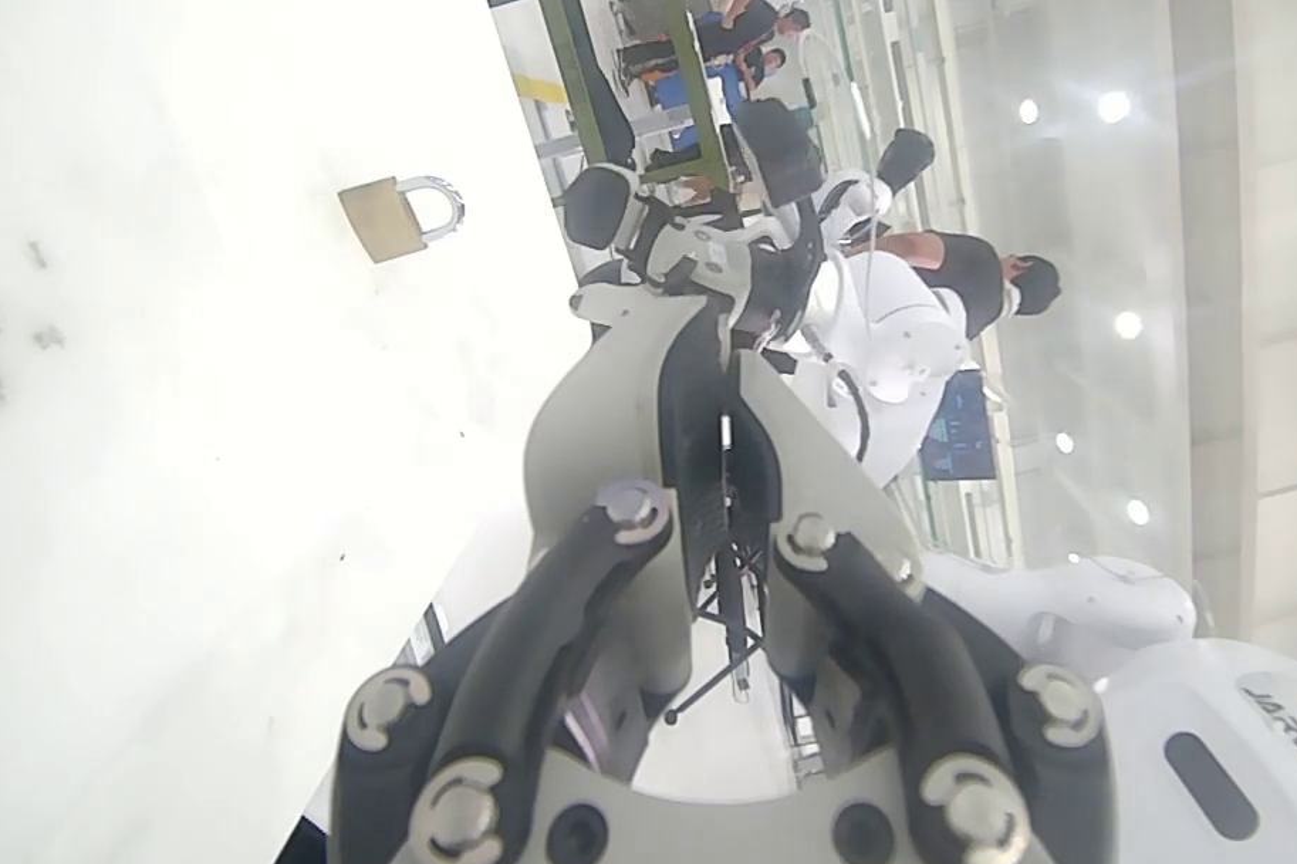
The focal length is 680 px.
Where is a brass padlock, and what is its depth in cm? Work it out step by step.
Position in the image: (380, 213)
Opposite edges: (395, 178), (416, 252)
Size in pixels = sqrt((416 - 395)**2 + (252 - 178)**2) = 77 px
True size ~ 4.2 cm
Distance from the camera = focal length * true size / size in pixels = 680 * 4.2 / 77 = 37.1 cm
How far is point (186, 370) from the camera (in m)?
0.250
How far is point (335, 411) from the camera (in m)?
0.333
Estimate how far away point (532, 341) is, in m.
0.624
